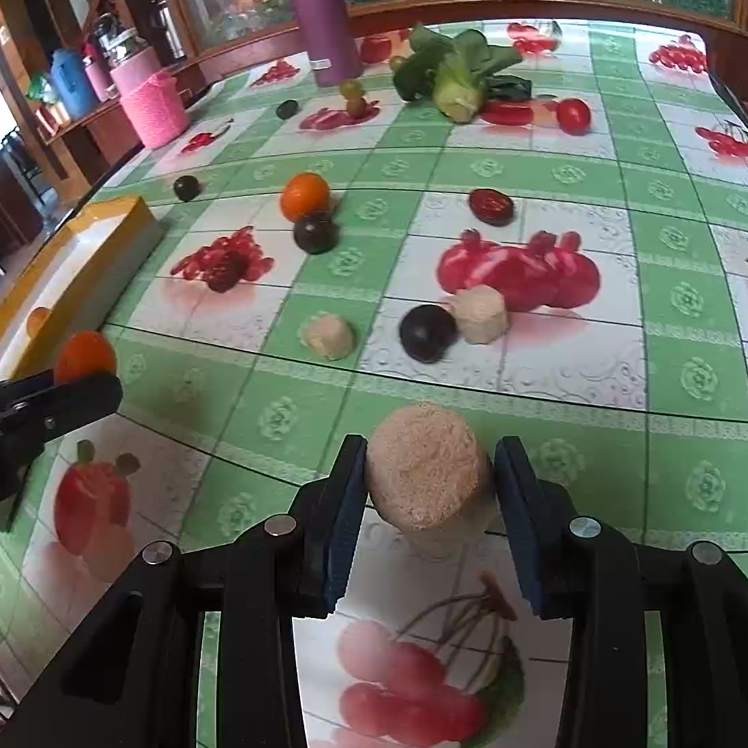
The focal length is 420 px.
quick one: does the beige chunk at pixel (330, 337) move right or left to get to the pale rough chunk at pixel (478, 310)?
right
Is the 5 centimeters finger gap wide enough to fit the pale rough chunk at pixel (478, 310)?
yes
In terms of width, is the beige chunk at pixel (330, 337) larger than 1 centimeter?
yes
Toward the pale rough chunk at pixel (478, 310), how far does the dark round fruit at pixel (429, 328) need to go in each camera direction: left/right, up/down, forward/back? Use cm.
right by 2.2 centimeters, up by 0.8 centimeters, forward by 0.3 centimeters
